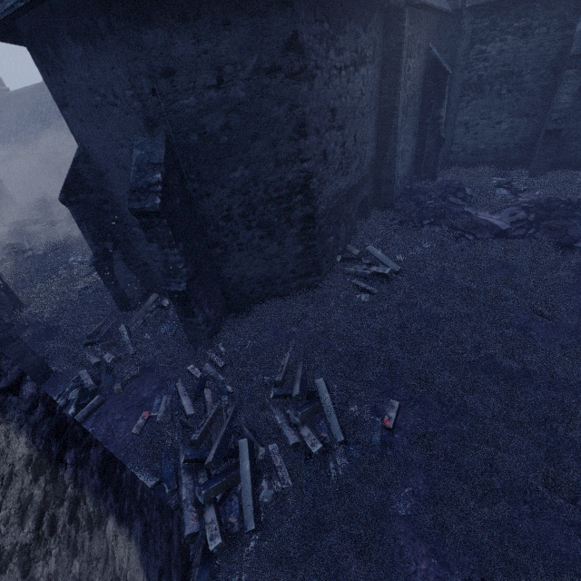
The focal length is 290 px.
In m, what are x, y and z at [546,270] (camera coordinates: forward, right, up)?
(8.03, 7.06, 0.54)

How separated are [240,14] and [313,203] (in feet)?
12.9

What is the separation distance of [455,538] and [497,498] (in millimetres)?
867

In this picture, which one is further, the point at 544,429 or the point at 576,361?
the point at 576,361

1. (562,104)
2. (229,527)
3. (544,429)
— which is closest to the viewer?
(229,527)

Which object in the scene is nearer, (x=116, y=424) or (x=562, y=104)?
(x=116, y=424)

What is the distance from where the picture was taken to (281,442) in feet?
18.2

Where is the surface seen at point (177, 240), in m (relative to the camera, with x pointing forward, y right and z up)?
(6.26, -2.44, 1.09)

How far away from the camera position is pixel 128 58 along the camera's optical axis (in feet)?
16.6

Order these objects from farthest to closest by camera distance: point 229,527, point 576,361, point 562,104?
point 562,104 > point 576,361 > point 229,527

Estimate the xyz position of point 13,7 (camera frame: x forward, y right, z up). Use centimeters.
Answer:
(471, -449, 458)

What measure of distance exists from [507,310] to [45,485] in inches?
368

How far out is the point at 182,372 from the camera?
717cm

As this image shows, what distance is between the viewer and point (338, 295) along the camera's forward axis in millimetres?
8570

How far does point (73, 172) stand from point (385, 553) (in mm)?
9851

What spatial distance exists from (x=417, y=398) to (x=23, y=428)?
6.09m

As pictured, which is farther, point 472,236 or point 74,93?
point 472,236

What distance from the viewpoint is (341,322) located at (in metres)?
7.48

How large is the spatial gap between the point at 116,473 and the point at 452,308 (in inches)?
299

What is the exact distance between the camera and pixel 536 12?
11.7 meters

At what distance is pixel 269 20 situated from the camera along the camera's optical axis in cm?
541

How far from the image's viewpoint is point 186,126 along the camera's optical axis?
5.87 meters

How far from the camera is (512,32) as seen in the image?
483 inches
